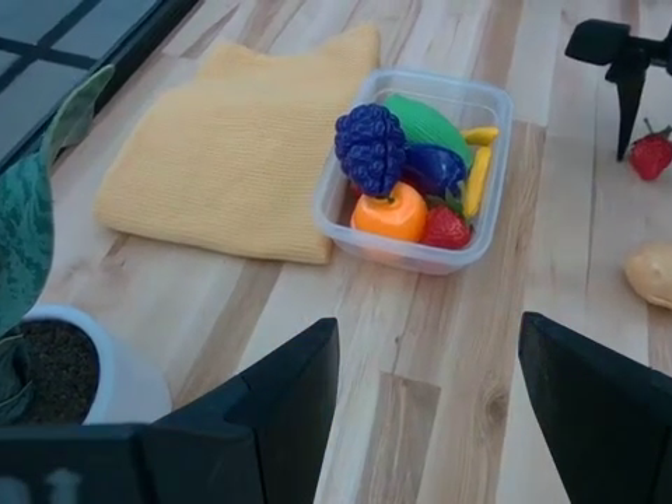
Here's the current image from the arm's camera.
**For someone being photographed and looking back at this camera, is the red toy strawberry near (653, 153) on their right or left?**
Left.

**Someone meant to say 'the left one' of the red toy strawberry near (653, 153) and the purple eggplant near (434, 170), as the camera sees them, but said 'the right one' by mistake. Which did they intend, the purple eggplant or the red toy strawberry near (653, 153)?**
The purple eggplant.

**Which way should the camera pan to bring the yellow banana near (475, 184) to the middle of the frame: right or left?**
Right.

